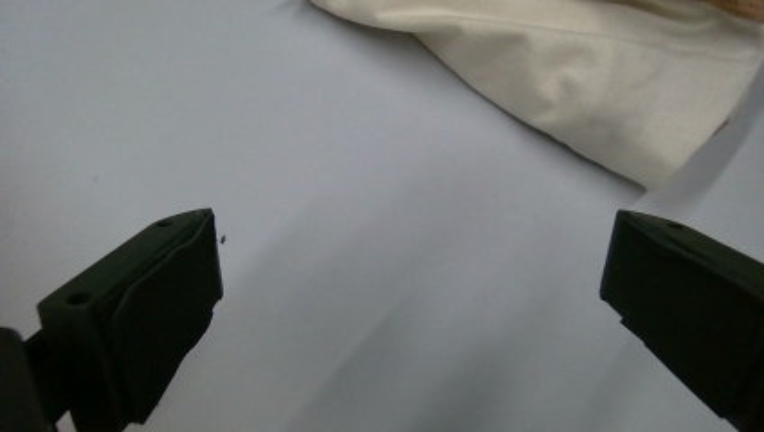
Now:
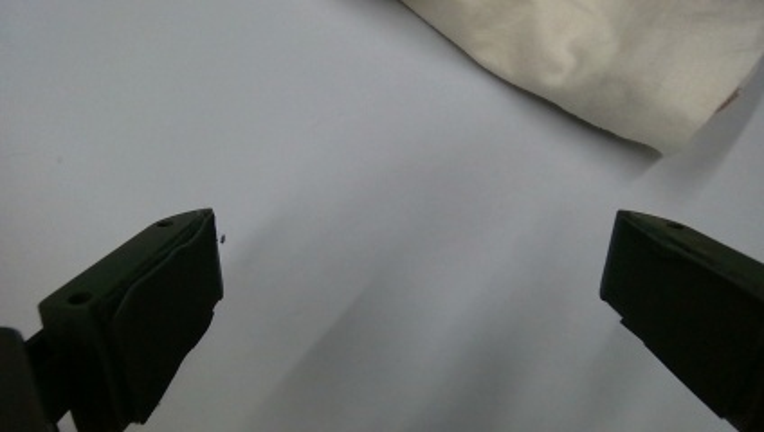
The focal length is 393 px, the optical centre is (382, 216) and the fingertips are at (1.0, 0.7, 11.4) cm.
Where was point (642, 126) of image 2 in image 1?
[626, 164]
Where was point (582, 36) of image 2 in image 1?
[572, 76]
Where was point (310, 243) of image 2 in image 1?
[316, 253]
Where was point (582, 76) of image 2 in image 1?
[571, 115]
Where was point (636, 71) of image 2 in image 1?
[621, 114]
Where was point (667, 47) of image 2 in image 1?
[650, 95]
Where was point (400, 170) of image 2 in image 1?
[405, 189]
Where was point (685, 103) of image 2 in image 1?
[664, 147]
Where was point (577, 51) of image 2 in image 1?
[566, 89]
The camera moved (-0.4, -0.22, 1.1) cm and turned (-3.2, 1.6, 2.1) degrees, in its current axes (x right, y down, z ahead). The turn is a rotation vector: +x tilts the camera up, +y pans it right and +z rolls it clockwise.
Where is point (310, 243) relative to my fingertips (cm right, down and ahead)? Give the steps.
Same point in image 1: (316, 253)
Lens distortion: small
Without the rotation = (316, 253) rotated by (3.2, -1.6, -2.1) degrees = (306, 234)
Disparity in y = 234 - 243 = -9 px, too small to triangulate
Estimated depth ≈ 14.1 cm
Right of the camera = (x - centre x) × depth / focal length = (310 - 382) × 14.1 / 393 = -2.6 cm
Down from the camera = (y - centre y) × depth / focal length = (243 - 216) × 14.1 / 393 = 1.0 cm
From the fingertips = (right, down, depth) - fingertips = (-2.6, 1.0, 14.1) - (1.0, 0.7, 11.4) = (-3.6, 0.3, 2.7) cm
Between the fingers? no
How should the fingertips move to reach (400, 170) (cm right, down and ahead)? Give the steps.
Same point in image 1: (405, 189)
Lens distortion: small, but the point shifts too little to triangulate reliably
Estimated depth ≈ 15.3 cm
Right of the camera = (x - centre x) × depth / focal length = (400 - 382) × 15.3 / 393 = 0.7 cm
Down from the camera = (y - centre y) × depth / focal length = (170 - 216) × 15.3 / 393 = -1.8 cm
From the fingertips = (right, down, depth) - fingertips = (0.7, -1.8, 15.3) - (1.0, 0.7, 11.4) = (-0.3, -2.5, 3.9) cm
Between the fingers? no
